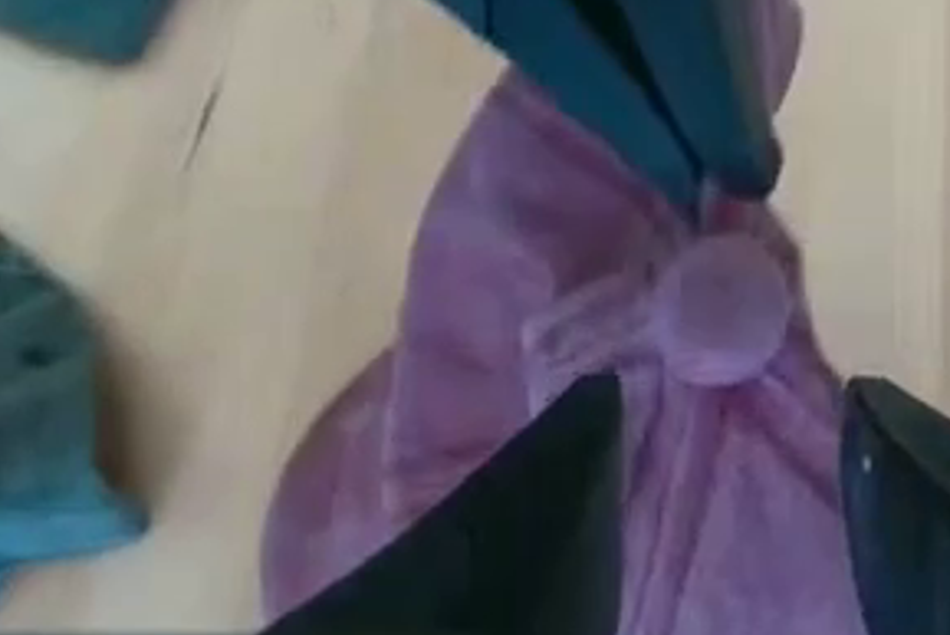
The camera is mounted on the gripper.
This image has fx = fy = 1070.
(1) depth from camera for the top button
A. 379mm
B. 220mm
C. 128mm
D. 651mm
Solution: C
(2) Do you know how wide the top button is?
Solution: 16mm
